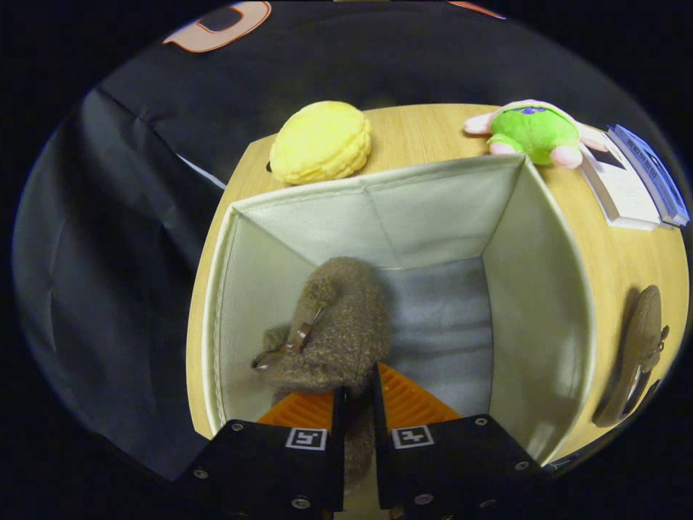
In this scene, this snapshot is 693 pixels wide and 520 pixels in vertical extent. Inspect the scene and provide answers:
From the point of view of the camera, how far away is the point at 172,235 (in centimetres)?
61.2

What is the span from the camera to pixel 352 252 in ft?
0.67

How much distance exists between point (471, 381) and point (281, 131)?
1.389ft

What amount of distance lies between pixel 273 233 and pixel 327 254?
0.185ft

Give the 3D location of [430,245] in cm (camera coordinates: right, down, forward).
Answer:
(7.2, -1.5, 19.4)

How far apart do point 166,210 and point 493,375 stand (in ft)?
2.90

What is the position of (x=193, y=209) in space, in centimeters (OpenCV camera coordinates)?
(-51.3, -19.7, 65.7)

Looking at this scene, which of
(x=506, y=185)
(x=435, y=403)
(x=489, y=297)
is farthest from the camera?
(x=489, y=297)

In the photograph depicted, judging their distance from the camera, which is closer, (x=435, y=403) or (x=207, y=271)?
(x=435, y=403)

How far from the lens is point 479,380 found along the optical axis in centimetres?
18.5

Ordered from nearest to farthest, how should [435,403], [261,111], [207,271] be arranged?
[435,403], [207,271], [261,111]

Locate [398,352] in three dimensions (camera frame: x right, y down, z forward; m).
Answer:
(0.055, 0.112, 0.229)

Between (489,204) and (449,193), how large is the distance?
0.115 feet

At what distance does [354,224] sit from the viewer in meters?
0.16

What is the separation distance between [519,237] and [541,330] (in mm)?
68

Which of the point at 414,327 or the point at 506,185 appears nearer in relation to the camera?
the point at 506,185

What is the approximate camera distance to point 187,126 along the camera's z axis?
494 mm

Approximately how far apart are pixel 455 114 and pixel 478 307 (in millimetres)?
407

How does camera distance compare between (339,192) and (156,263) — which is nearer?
(339,192)

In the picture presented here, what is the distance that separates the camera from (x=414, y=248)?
200 mm

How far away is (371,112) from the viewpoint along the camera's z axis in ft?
1.35

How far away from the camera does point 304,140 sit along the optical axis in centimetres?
25.8

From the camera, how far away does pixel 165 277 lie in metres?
0.59
